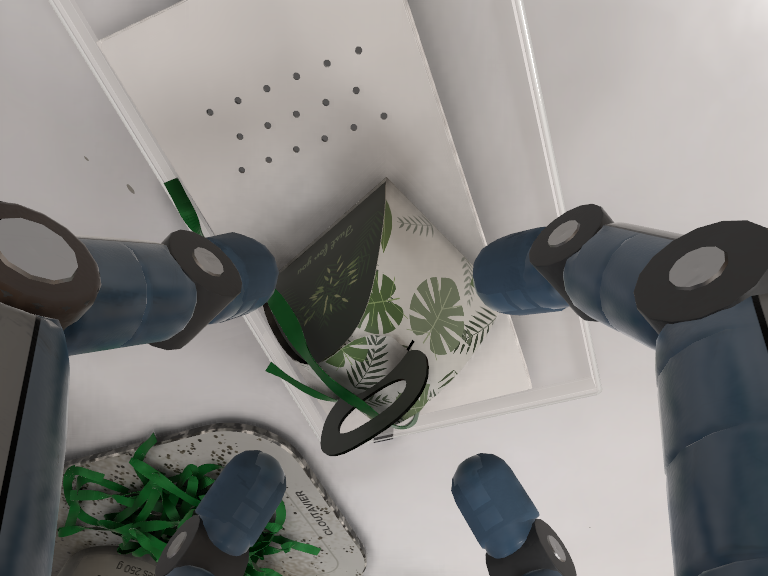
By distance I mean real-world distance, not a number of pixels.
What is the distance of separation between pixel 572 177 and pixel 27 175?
0.227 metres

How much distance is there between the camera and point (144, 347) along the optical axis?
0.926 ft

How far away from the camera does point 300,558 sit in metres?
0.368

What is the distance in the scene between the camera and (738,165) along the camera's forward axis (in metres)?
0.215

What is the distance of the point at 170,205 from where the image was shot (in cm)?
23.7

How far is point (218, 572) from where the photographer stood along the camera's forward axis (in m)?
0.161

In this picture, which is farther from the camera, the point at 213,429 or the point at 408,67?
the point at 213,429

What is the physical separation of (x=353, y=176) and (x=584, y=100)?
91 millimetres

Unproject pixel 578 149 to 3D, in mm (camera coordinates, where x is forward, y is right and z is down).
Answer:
(215, 76, -54)

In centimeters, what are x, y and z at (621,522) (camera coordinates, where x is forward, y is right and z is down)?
(34.3, 14.8, 14.7)

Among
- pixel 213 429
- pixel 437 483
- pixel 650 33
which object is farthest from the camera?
pixel 437 483

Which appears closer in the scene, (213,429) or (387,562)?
(213,429)

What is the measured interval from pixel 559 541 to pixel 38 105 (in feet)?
0.813

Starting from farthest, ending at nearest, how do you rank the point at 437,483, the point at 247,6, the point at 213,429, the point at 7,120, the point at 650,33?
the point at 437,483 → the point at 213,429 → the point at 7,120 → the point at 650,33 → the point at 247,6

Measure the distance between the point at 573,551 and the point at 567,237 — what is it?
31.5 cm

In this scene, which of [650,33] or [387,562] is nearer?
[650,33]

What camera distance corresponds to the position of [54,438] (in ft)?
0.219

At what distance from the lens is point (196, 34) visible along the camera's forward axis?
17.3 centimetres

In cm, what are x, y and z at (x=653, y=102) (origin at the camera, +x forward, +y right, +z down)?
(20.4, 10.0, -6.9)

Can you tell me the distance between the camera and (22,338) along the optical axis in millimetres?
70

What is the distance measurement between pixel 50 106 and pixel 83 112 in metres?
0.013

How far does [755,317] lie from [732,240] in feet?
0.055

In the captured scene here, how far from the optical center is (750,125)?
0.206 m
